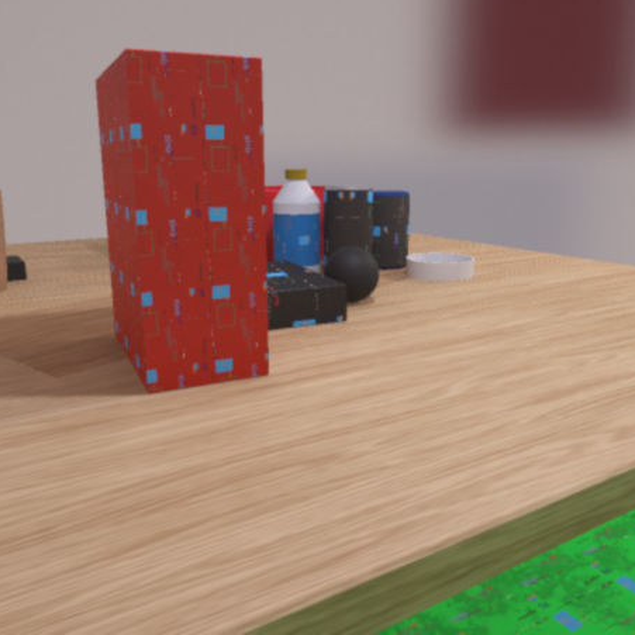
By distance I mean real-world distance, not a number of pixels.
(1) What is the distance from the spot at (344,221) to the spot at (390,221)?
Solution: about 9.2 centimetres
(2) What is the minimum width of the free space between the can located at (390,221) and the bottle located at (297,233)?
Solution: about 7.0 centimetres
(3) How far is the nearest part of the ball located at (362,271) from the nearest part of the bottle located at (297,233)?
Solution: about 12.6 centimetres
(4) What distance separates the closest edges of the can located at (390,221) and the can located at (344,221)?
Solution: about 1.6 centimetres
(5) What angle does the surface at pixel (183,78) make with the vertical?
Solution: about 0 deg
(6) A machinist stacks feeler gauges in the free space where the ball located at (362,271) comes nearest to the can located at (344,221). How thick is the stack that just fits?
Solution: about 10.8 centimetres
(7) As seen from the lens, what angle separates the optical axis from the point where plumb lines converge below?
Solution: about 76 deg
